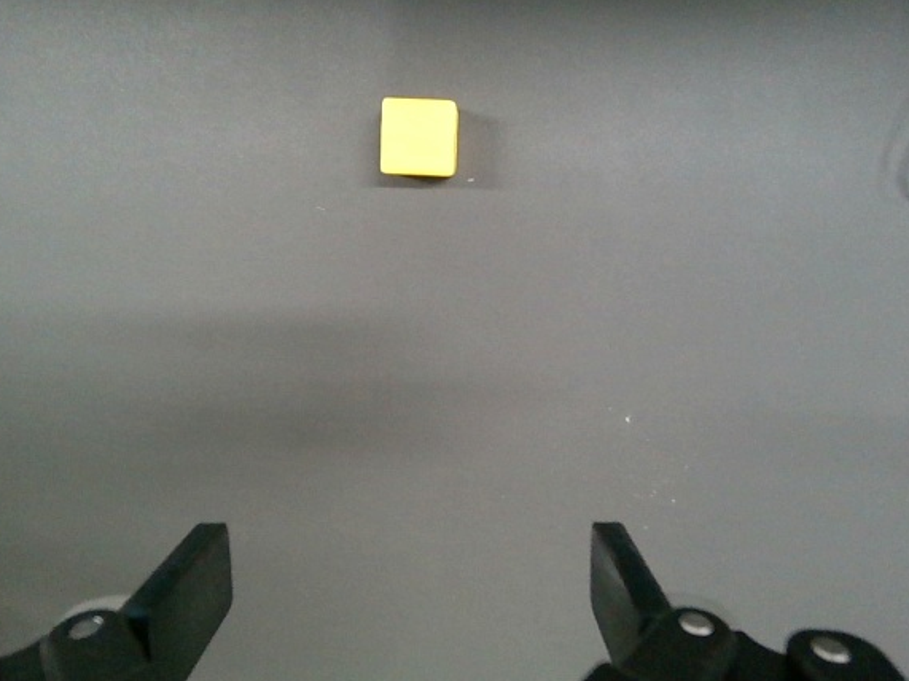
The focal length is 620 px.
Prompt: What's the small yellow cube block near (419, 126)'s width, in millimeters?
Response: 52 mm

